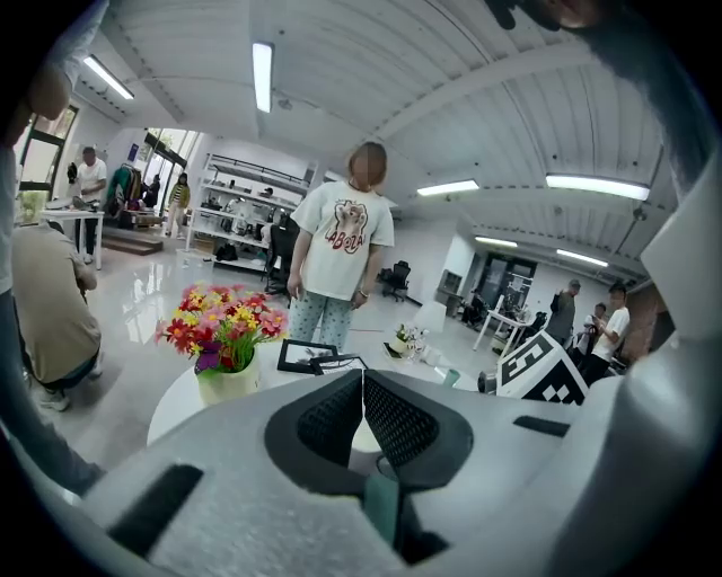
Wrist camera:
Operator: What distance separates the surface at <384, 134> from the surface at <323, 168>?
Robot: roughly 175.9 cm
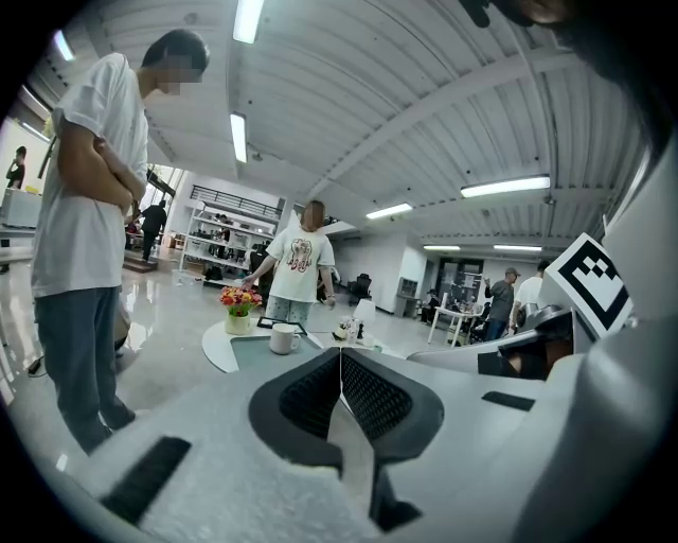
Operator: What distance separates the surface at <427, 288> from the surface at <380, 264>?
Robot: roughly 208.0 cm
